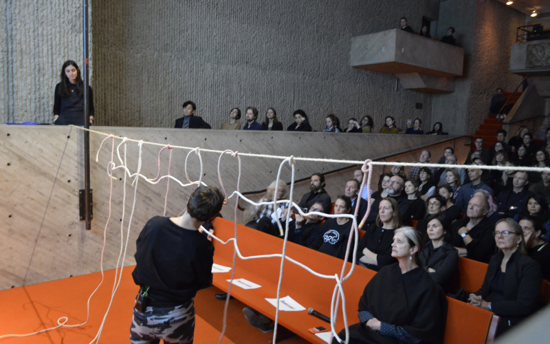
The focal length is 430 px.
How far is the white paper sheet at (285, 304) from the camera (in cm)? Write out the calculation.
Edges: (264, 298), (305, 308)
Actual size across the view ≈ 32.8 cm
Apparent size = √((305 - 264)² + (308 - 298)²) = 42 px
Distance = focal length × actual size / apparent size = 430 × 32.8 / 42 = 335.8 cm
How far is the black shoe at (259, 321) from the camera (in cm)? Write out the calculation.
Edges: (242, 310), (273, 329)
Actual size across the view ≈ 28.8 cm
Apparent size = √((273 - 242)² + (329 - 310)²) = 36 px
Distance = focal length × actual size / apparent size = 430 × 28.8 / 36 = 344.0 cm
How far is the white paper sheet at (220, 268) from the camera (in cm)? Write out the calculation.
Edges: (212, 266), (230, 270)
Actual size across the view ≈ 18.1 cm
Apparent size = √((230 - 212)² + (270 - 266)²) = 18 px
Distance = focal length × actual size / apparent size = 430 × 18.1 / 18 = 432.4 cm
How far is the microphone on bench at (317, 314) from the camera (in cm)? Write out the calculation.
Edges: (307, 309), (330, 320)
Actual size across the view ≈ 18.5 cm
Apparent size = √((330 - 307)² + (320 - 309)²) = 25 px
Distance = focal length × actual size / apparent size = 430 × 18.5 / 25 = 318.2 cm
